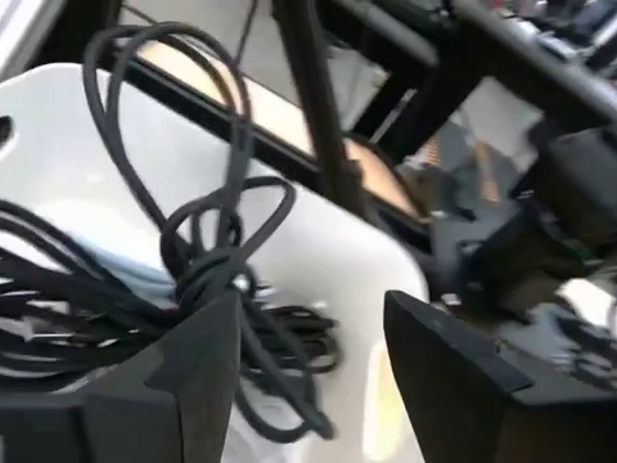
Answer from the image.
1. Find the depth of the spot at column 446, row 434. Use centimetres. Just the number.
7.8
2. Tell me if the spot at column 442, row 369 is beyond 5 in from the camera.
no
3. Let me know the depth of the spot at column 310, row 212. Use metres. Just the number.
0.200
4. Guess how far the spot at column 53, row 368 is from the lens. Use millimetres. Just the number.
136
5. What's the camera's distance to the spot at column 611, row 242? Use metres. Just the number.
0.272
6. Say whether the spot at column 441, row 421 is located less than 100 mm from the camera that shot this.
yes
